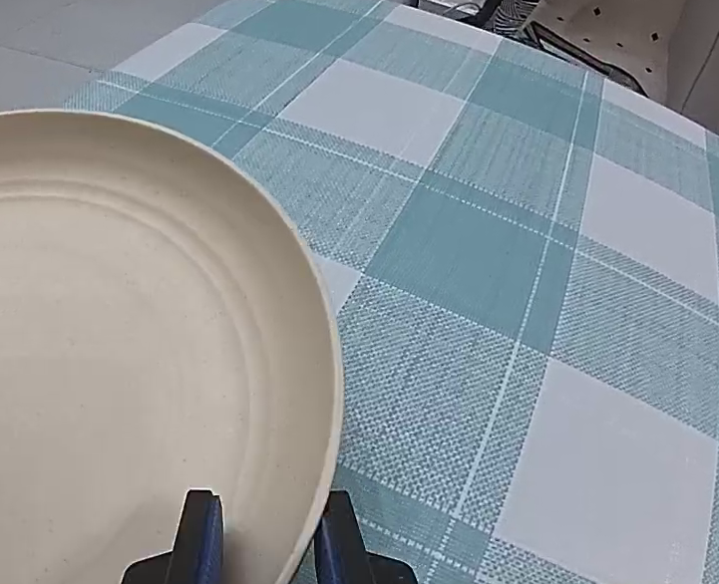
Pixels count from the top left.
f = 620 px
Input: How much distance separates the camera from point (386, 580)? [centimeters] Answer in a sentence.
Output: Seen from the camera, point (386, 580) lies at a depth of 8.7cm.
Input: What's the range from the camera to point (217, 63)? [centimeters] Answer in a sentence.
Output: Point (217, 63) sits 31.7cm from the camera.
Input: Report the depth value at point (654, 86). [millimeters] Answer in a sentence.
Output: In camera coordinates, point (654, 86) has a depth of 1465mm.
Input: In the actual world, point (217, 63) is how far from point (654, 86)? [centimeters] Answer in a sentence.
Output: The vector from point (217, 63) to point (654, 86) has a length of 151.9cm.
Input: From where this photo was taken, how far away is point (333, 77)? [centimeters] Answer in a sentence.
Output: The range from the camera to point (333, 77) is 31.8cm.
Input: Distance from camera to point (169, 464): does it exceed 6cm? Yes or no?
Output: yes
